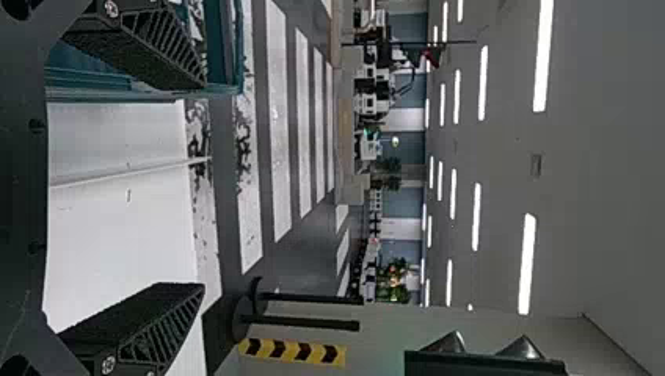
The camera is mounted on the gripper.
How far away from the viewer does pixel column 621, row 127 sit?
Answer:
approx. 2.38 m
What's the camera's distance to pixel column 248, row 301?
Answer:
approx. 2.55 m
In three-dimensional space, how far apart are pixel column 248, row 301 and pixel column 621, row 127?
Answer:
approx. 2.97 m
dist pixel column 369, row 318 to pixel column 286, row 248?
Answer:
approx. 1.22 m
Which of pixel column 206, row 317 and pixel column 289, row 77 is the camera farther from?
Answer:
pixel column 289, row 77
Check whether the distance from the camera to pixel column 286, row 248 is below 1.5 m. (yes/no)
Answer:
no
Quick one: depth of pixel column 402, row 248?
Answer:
approx. 14.42 m
